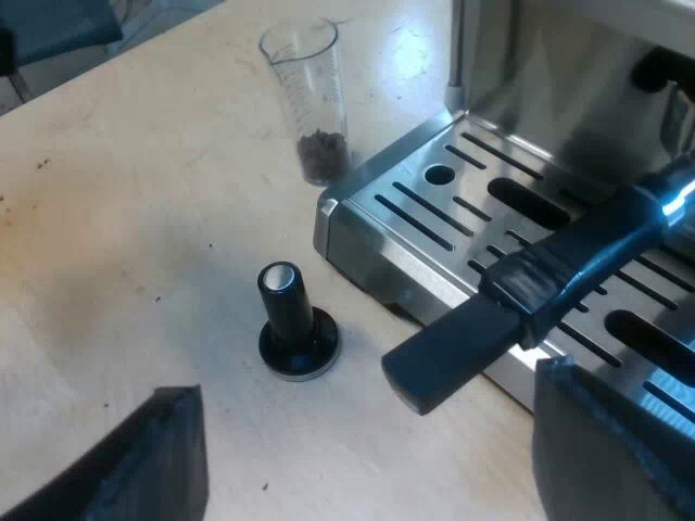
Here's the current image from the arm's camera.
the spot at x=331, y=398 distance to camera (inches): 15.5
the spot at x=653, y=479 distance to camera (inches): 3.0
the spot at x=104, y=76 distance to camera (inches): 25.4
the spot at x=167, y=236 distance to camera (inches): 19.5
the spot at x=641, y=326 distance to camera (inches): 13.3
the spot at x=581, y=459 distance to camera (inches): 3.8
